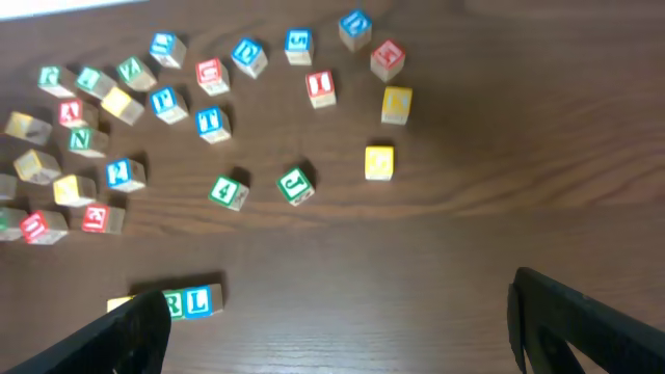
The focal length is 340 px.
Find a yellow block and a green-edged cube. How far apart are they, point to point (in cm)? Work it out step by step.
Yellow block: pixel (379, 155), depth ~ 37.1 cm
Green-edged cube: pixel (294, 185), depth ~ 37.6 cm
Gap across the image ~ 10.0 cm
Depth gap = 37.6 - 37.1 = 0.5 cm
Straight-line distance = sqrt(gap across the image**2 + depth gap**2) = sqrt(10.0**2 + 0.5**2) = 10.0 cm
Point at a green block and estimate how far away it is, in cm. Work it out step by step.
Pixel: (179, 306)
Edges: (172, 291), (176, 319)
Size in pixels = sqrt((176 - 172)**2 + (319 - 291)**2) = 28 px
Actual size ~ 3.1 cm
Depth = focal length * actual size / size in pixels = 340 * 3.1 / 28 = 37.6 cm
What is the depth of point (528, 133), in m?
0.392
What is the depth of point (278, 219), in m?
0.401
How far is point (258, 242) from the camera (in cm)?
39.8
